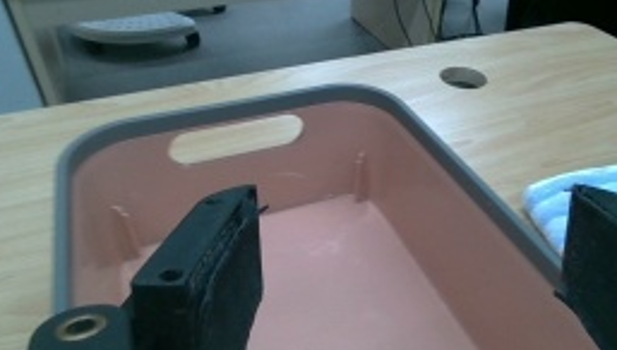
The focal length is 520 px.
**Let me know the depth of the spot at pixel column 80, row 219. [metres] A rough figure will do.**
0.26

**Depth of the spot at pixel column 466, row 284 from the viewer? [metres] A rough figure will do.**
0.27

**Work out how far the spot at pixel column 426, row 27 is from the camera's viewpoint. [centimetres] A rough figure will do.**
170

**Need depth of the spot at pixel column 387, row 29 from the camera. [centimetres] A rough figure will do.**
193

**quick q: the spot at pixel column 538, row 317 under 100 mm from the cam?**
No.

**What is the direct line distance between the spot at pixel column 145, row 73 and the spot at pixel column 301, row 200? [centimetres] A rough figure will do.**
155

